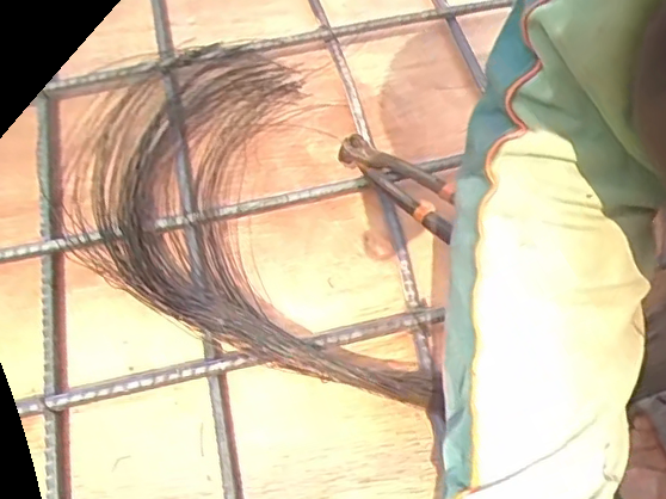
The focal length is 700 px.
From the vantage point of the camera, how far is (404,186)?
2.073ft

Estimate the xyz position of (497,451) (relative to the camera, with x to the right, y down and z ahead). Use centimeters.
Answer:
(7.0, 8.7, 29.9)

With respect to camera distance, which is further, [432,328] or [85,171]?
[85,171]

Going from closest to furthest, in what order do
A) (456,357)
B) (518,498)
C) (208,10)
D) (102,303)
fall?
1. (518,498)
2. (456,357)
3. (102,303)
4. (208,10)

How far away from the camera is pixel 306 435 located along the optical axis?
0.520m

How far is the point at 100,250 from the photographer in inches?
22.64

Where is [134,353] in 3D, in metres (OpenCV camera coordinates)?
(-0.159, 0.083, 0.556)

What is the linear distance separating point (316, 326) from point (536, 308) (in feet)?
0.980

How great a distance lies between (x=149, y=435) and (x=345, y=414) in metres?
0.147

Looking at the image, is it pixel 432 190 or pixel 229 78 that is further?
pixel 229 78

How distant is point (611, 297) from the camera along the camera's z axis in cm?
31.0

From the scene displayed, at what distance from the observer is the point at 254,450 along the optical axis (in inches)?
20.41

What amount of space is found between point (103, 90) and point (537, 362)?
56.6 cm

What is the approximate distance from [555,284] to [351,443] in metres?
0.262

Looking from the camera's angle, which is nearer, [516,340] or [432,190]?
[516,340]

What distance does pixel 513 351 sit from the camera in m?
0.298

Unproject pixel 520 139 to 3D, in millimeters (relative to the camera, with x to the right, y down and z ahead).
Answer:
(82, -48, 303)

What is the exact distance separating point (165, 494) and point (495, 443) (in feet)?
0.937

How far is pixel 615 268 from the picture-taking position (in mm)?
312

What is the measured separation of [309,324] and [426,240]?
0.130 metres

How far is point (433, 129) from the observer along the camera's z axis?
69.6cm

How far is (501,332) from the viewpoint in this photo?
299mm

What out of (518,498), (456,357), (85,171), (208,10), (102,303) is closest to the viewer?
(518,498)
